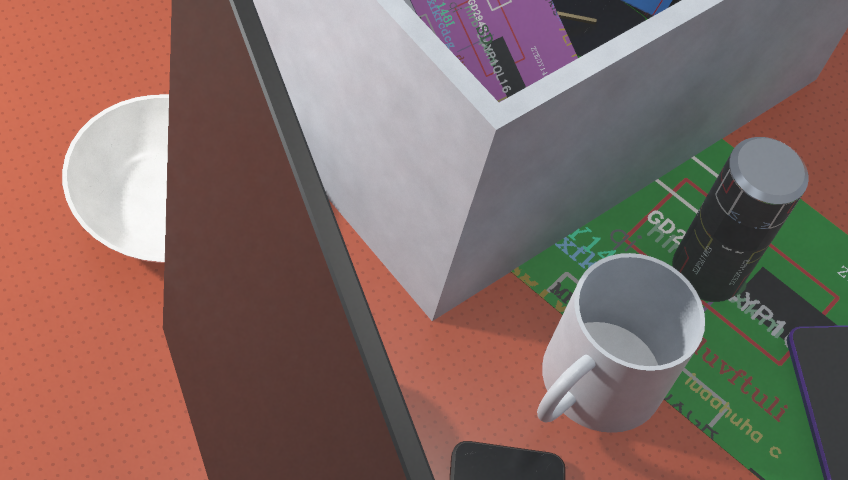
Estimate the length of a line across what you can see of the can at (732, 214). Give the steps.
Actual span ≈ 5.1 cm
Edges: (706, 197), (771, 240)
Span in the image = sqrt((771 - 706)^2 + (240 - 197)^2) = 78 px
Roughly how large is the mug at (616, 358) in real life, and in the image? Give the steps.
Actual span ≈ 12.1 cm
Edges: (584, 426), (663, 262)
Span in the image = sqrt((663 - 584)^2 + (426 - 262)^2) = 182 px
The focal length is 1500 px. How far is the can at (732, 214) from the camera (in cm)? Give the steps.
Distance from the camera = focal length * actual span / span in the image = 1500 * 5.1 / 78 = 98.1 cm
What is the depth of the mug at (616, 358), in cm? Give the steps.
Distance from the camera = focal length * actual span / span in the image = 1500 * 12.1 / 182 = 99.7 cm
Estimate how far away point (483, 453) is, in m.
0.966
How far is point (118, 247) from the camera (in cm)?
97.6
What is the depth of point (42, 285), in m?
0.990
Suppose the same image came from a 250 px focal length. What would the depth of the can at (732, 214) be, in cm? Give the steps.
Distance from the camera = focal length * actual span / span in the image = 250 * 5.1 / 78 = 16.3 cm
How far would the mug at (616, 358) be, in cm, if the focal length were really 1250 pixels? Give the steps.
Distance from the camera = focal length * actual span / span in the image = 1250 * 12.1 / 182 = 83.1 cm
